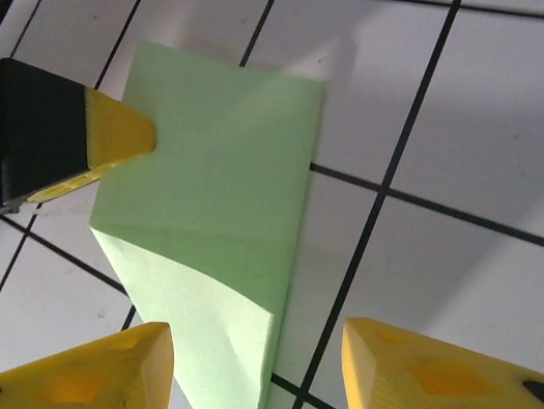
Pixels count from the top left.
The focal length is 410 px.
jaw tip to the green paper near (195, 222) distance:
0.128 metres.
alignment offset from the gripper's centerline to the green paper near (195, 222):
Left: 0.029 metres and down: 0.039 metres.
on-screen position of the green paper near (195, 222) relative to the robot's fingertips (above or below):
Above.
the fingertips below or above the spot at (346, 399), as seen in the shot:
Above.
